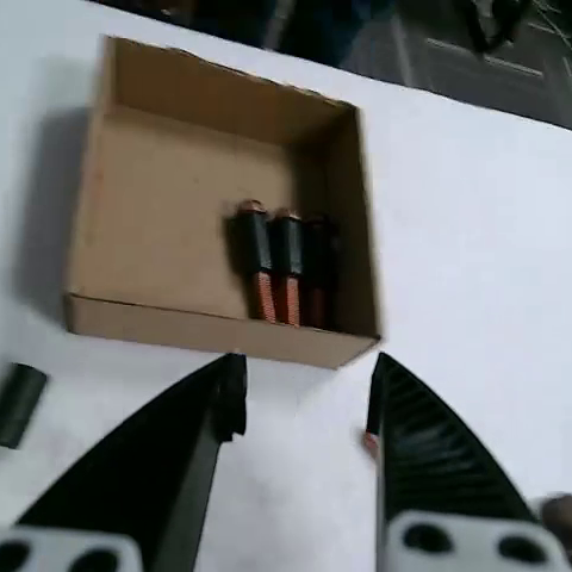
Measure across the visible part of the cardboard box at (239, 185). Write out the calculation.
Real size ≈ 16.6 cm
Edges: (218, 351), (254, 78)
Apparent size = √((254 - 218)² + (351 - 78)²) = 275 px
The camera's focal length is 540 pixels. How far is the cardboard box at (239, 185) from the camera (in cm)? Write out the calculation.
Depth = focal length × real size / apparent size = 540 × 16.6 / 275 = 32.6 cm
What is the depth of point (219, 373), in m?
0.12
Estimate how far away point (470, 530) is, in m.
0.08
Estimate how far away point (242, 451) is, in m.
0.28
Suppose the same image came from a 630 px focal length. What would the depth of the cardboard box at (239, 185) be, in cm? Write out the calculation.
Depth = focal length × real size / apparent size = 630 × 16.6 / 275 = 38.0 cm
